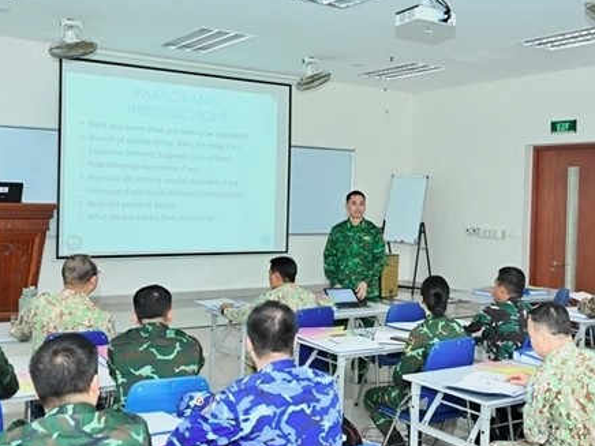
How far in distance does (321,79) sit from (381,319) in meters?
3.21

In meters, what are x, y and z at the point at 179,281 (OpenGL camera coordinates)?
(-1.48, -0.74, -9.40)

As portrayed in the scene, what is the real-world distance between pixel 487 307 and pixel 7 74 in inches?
237

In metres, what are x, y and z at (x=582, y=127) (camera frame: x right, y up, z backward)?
(3.36, 1.13, -8.62)

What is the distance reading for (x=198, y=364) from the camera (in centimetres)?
355

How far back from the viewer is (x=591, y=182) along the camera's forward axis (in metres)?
8.75

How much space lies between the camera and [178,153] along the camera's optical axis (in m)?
8.86

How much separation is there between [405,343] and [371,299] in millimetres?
2099

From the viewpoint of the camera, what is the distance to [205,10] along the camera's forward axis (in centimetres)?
669

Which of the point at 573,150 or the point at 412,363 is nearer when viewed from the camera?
the point at 412,363

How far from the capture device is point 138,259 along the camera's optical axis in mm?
8990

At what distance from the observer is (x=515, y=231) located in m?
9.45

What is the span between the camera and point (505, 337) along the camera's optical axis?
176 inches

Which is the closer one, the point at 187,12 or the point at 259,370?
the point at 259,370

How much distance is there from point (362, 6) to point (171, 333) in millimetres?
3849

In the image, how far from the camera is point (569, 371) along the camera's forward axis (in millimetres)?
2826

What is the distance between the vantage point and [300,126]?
1020 centimetres

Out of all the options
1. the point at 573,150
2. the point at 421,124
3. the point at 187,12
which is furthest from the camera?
the point at 421,124

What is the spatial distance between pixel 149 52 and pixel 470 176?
14.8 feet

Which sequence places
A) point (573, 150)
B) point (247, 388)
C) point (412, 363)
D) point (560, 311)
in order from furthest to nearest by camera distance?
1. point (573, 150)
2. point (412, 363)
3. point (560, 311)
4. point (247, 388)

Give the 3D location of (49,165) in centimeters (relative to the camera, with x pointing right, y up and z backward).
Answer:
(-277, 64, -850)

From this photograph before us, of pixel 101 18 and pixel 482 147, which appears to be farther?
pixel 482 147

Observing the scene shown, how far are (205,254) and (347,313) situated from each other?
13.4 ft
